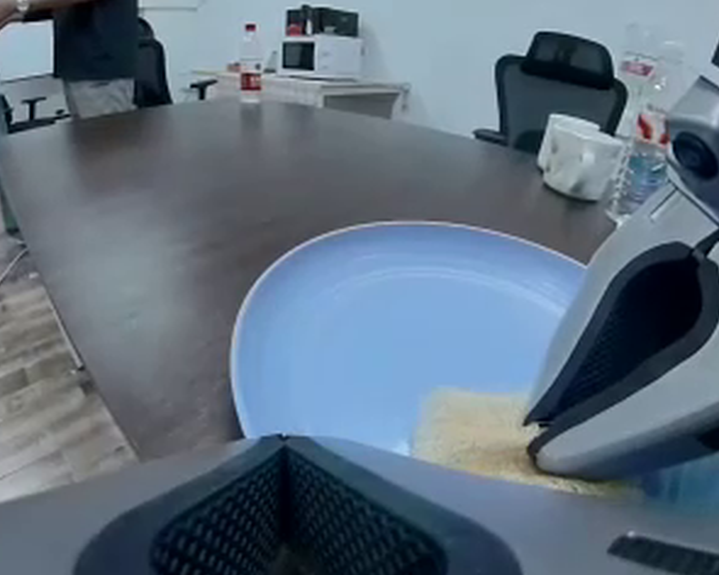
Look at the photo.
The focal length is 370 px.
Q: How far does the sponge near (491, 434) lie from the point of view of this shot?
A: around 0.142 metres
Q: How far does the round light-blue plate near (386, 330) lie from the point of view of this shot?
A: around 0.217 metres
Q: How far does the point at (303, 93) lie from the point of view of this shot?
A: around 2.109 metres
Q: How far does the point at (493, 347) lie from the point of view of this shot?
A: around 0.220 metres
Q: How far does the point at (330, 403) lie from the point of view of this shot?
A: around 0.168 metres
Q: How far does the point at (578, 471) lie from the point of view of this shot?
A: around 0.119 metres
